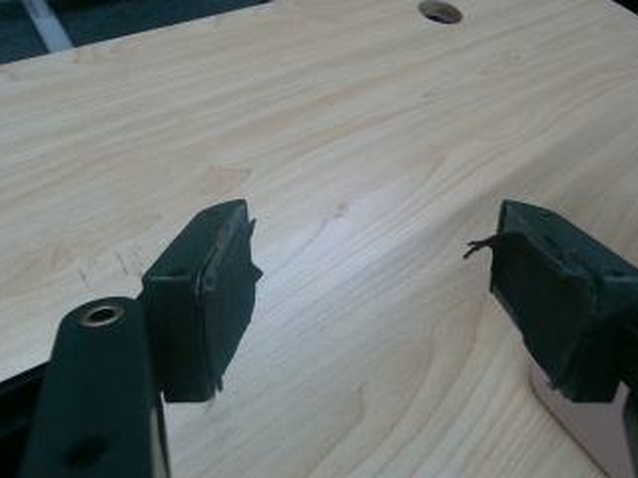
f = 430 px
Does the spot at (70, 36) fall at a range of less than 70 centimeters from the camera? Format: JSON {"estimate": false}
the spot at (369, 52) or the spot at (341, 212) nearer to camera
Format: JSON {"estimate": "spot at (341, 212)"}
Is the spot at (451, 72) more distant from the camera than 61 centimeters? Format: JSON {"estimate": false}
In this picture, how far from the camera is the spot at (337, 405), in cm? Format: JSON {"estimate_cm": 21.8}
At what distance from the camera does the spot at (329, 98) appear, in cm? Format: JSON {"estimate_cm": 35.5}
